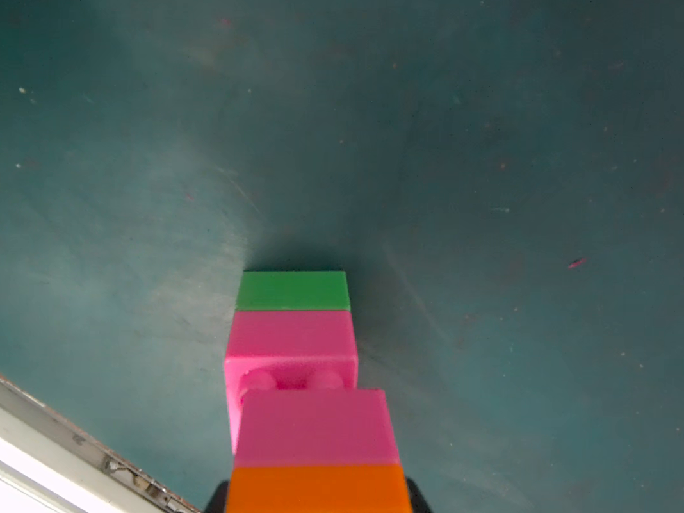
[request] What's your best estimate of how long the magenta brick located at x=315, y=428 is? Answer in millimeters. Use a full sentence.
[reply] Lengthwise, the magenta brick located at x=315, y=428 comes in at around 29 mm.
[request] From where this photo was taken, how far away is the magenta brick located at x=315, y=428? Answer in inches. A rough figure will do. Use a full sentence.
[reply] The magenta brick located at x=315, y=428 appears at a camera distance of 3 in.
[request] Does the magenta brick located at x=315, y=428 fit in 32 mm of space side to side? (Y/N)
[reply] Y
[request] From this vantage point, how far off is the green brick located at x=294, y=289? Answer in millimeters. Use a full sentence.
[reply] From the lens, the green brick located at x=294, y=289 is about 125 mm away.
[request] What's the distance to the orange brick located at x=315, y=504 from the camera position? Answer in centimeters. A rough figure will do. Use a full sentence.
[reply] Relative to the camera, the orange brick located at x=315, y=504 sits at a depth of 7 cm.
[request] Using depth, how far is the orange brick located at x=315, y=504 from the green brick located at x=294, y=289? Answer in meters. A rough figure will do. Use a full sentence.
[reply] Between the orange brick located at x=315, y=504 and the green brick located at x=294, y=289, the distance is 0.06 m.
